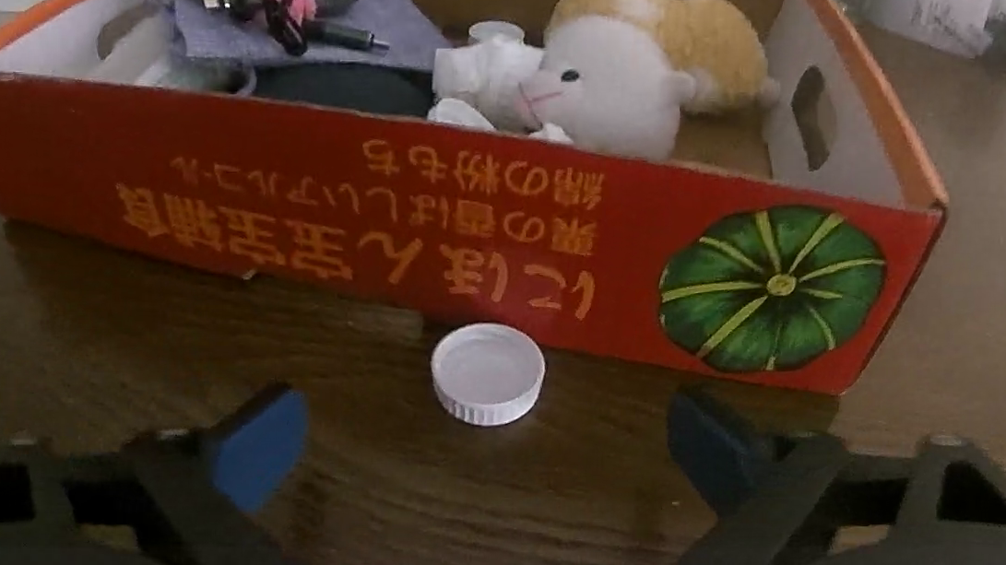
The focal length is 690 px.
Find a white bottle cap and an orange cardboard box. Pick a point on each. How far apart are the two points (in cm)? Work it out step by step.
White bottle cap: pixel (489, 376), depth ≈ 18.4 cm
Orange cardboard box: pixel (339, 201), depth ≈ 18.1 cm
Offset in the image plane ≈ 6.2 cm
Depth offset = 18.4 - 18.1 = 0.3 cm
Total distance = √(offset in the image plane² + depth offset²) = √(6.2² + 0.3²) = 6.2 cm
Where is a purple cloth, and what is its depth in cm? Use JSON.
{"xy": [405, 17], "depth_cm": 31.5}
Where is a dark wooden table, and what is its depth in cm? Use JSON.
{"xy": [28, 395], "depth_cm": 17.4}
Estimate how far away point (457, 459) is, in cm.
17.2
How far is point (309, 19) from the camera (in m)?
0.255
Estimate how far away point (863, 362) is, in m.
0.177
